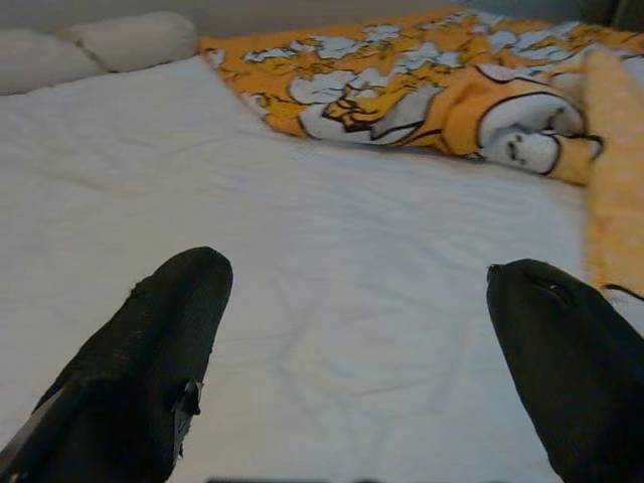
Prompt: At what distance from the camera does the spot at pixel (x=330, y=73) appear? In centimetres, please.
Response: 85.6cm.

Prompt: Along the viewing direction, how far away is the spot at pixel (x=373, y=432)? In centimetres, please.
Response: 28.1cm.

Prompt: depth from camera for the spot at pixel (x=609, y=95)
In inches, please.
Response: 18.8in.

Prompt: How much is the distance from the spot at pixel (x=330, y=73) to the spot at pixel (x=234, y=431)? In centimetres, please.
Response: 74.7cm.

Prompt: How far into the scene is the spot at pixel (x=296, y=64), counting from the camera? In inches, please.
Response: 36.4in.

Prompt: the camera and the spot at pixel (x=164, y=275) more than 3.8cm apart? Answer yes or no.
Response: Yes.

